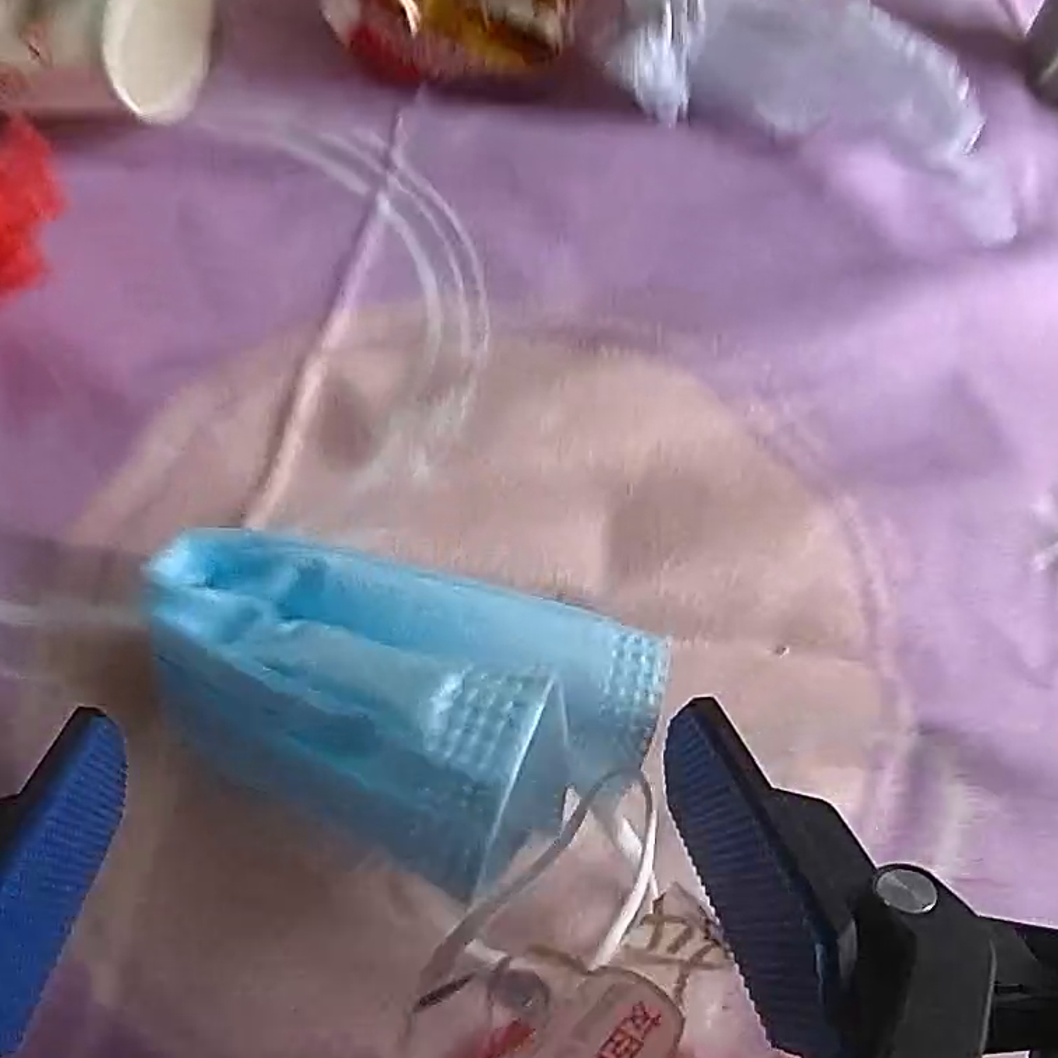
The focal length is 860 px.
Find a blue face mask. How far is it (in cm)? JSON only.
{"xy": [424, 710], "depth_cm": 10.3}
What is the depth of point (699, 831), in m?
0.100
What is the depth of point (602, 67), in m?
0.193
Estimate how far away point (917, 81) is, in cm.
16.8
